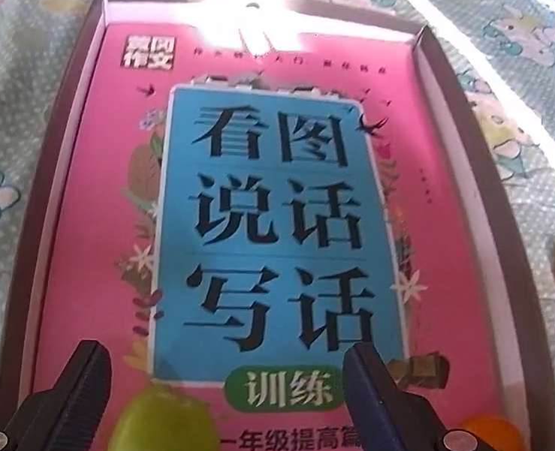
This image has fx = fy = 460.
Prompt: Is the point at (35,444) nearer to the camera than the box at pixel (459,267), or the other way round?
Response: the point at (35,444)

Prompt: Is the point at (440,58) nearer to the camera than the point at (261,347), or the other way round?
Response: the point at (261,347)

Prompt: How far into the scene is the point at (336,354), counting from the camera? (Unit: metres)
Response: approx. 0.191m

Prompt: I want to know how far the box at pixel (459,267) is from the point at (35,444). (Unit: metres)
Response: approx. 0.213m

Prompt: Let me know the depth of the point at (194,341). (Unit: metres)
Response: approx. 0.182m

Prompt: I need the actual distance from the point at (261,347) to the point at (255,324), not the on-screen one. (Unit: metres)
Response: approx. 0.010m

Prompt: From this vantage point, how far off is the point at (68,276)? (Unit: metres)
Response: approx. 0.184m

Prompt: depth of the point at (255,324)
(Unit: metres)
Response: approx. 0.191m

